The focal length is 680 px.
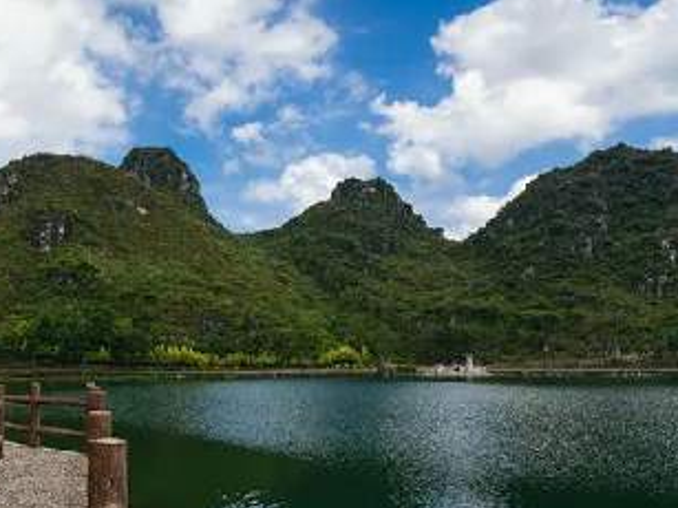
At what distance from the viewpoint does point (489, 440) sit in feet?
104

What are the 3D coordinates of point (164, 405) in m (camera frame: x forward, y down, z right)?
(41.13, 9.69, -11.11)

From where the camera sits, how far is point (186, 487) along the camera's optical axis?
18485 mm

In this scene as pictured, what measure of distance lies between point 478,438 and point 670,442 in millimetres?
8138

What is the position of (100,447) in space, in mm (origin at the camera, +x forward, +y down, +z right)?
(4406, 1353, -1657)

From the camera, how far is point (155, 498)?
16.7 metres

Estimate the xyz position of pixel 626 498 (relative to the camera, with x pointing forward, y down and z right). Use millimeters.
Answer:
(21767, 7356, 8268)

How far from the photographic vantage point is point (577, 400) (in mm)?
54007

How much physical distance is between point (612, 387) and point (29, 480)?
230 ft

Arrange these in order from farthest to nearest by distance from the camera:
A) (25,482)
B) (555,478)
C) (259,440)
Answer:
(259,440)
(555,478)
(25,482)

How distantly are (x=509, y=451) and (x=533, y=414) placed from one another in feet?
50.9

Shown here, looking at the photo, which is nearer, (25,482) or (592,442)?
(25,482)

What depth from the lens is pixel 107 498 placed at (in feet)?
14.3

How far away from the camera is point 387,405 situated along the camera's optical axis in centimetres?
4745

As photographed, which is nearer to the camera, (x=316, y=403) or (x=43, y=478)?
(x=43, y=478)

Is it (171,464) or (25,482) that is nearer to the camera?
(25,482)

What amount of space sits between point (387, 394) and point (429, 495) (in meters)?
38.4

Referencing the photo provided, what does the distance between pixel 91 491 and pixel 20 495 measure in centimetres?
708

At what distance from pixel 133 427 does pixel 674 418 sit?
3097cm

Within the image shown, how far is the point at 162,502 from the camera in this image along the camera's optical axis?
53.7 ft

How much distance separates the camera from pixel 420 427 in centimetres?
3558

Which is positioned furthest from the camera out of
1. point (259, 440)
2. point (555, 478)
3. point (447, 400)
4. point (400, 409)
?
point (447, 400)

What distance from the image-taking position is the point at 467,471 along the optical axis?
2424 centimetres
